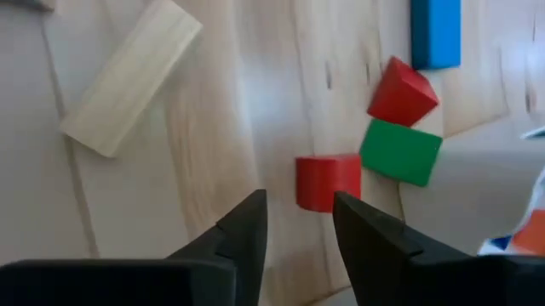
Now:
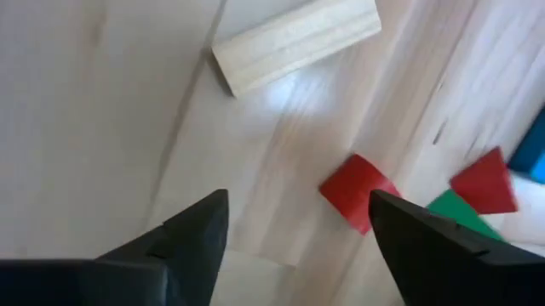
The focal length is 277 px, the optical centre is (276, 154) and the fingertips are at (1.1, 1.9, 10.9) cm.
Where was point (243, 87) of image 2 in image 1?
[111, 142]
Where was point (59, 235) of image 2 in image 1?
out of view
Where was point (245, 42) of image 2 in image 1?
[85, 107]
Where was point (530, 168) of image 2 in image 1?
[428, 60]
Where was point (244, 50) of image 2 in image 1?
[89, 113]
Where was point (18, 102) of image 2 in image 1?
out of view
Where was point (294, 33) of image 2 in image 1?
[123, 74]
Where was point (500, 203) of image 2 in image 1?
[420, 107]
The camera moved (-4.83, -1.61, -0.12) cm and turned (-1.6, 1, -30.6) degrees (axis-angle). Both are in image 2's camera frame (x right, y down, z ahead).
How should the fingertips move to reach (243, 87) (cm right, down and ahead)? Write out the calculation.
Match in image 1: (111, 142)
Lens distortion: small
With the camera's turn undone = (111, 142) rotated by (1.6, -1, 30.6) degrees = (135, 49)
Parallax in x = 135 - 243 = -108 px
Pixels from centre = 135 - 276 = -141 px
Depth = (focal length * move right - pixels from centre * move ahead) / parallax = (277 * (-4.83) - (-141) * (-0.12)) / (-108) = (-1337.91 - 16.92) / (-108) = -1354.83 / (-108) = 12.5 cm
Right of the camera = (x - centre x) * depth / focal length = (243 - 276) * 12.5 / 277 = -1.5 cm
Down from the camera = (y - centre y) * depth / focal length = (87 - 154) * 12.5 / 277 = -3.0 cm
From the fingertips = (right, down, depth) - fingertips = (-1.5, -3.0, 12.5) - (1.1, 1.9, 10.9) = (-2.6, -4.9, 1.6) cm
If I closed now, would that point be between the fingertips? no
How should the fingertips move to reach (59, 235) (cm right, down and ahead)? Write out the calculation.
Match in image 1: out of view, so can't triangulate
Estimated depth ~ 13.3 cm
Right of the camera ~ -10.6 cm
Down from the camera ~ 3.9 cm
From the fingertips = (right, down, depth) - fingertips = (-10.6, 3.9, 13.3) - (1.1, 1.9, 10.9) = (-11.7, 2.0, 2.4) cm
If I closed now, would that point be between the fingertips? no
